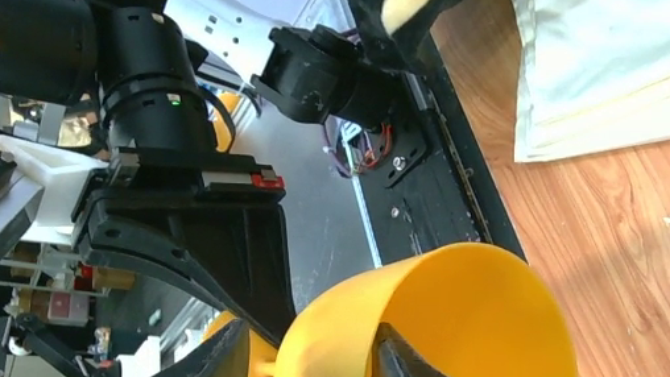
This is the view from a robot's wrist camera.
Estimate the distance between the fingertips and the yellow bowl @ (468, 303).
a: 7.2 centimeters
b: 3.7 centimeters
a
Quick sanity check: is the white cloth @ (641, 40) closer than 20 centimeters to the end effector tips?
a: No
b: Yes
a
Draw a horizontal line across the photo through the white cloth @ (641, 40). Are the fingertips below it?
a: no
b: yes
b
